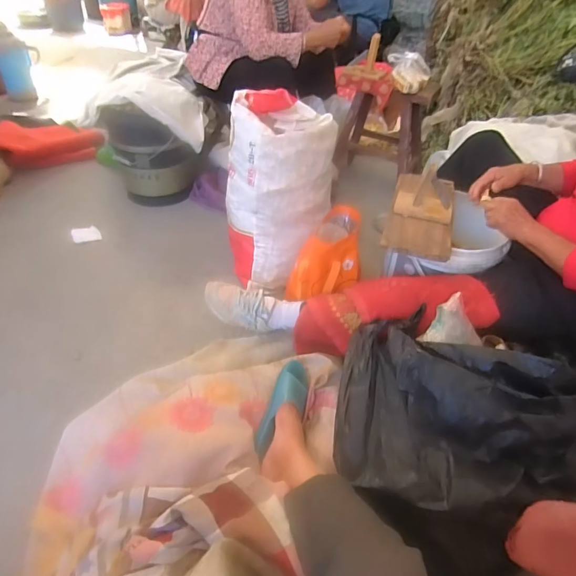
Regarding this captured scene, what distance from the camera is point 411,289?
95.1 cm

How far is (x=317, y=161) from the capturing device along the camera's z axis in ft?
3.81

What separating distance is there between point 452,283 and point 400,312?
14.8cm

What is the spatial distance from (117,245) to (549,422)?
4.377ft

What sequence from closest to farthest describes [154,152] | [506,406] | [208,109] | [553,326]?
[506,406], [553,326], [154,152], [208,109]

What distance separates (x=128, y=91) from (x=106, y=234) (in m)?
0.48

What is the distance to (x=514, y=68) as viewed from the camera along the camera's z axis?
154.6 cm

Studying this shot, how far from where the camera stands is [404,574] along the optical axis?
0.44 meters

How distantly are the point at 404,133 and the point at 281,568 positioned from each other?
1510mm

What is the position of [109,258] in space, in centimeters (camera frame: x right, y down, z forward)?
(-60.3, -9.9, 139.2)

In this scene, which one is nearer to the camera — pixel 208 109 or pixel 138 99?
pixel 138 99

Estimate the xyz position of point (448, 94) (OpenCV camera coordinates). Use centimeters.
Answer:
(78.8, -95.4, 202.9)

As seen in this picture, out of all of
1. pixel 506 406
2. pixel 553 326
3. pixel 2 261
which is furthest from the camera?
pixel 2 261

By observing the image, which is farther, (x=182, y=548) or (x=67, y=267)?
(x=67, y=267)

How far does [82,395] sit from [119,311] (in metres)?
0.28

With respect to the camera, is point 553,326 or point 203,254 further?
point 203,254

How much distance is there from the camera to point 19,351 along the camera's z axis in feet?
3.48

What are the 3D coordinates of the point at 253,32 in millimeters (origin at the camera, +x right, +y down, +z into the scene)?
(-126, -917, 1481)

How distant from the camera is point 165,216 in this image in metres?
1.55

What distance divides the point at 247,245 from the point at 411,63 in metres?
0.88

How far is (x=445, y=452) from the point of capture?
71.0cm

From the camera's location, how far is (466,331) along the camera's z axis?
2.759 ft

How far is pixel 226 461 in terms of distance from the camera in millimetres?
800
